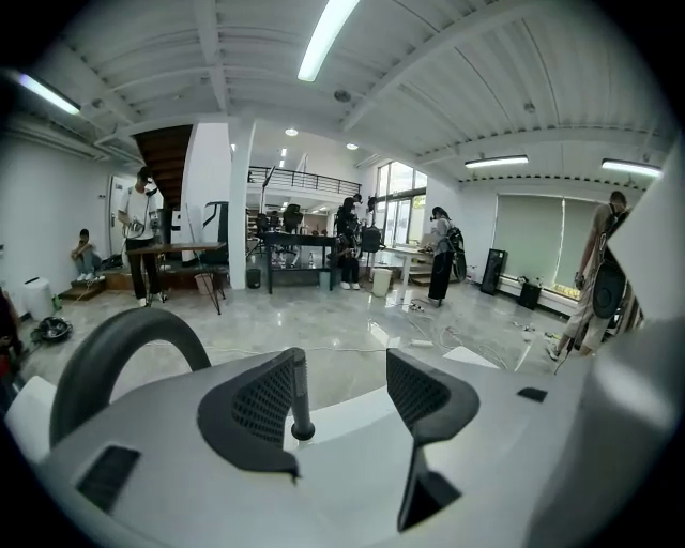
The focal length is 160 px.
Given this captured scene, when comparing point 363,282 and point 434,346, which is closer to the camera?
point 434,346

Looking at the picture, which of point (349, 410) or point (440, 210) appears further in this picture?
point (440, 210)

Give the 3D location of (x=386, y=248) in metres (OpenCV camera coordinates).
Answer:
(0.777, -0.431, 2.744)

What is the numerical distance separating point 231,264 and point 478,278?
557.5 centimetres

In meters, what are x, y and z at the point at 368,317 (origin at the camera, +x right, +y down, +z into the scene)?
(0.313, 0.521, 1.867)

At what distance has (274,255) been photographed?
8.242 feet

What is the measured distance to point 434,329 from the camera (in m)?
1.661

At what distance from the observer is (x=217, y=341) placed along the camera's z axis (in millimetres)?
1114

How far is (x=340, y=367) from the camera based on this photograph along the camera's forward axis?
1.082m

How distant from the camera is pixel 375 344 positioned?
4.526ft

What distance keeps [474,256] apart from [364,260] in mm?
3308

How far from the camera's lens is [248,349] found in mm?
1122

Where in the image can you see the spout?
(119,333)

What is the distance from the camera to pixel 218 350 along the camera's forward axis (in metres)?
1.028

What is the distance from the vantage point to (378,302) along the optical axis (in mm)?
2307

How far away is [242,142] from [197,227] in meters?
1.508

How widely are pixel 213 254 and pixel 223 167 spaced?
193.7cm

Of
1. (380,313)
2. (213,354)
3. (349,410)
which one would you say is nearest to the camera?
(349,410)
